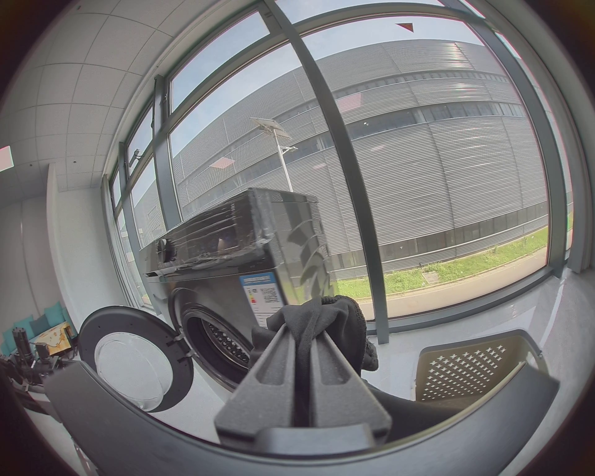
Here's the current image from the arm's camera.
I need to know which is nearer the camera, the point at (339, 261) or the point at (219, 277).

point at (219, 277)

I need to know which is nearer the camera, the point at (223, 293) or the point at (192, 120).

point at (223, 293)

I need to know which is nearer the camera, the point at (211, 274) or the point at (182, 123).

point at (211, 274)

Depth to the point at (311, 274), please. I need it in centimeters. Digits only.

36

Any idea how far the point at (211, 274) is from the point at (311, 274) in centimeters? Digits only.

21

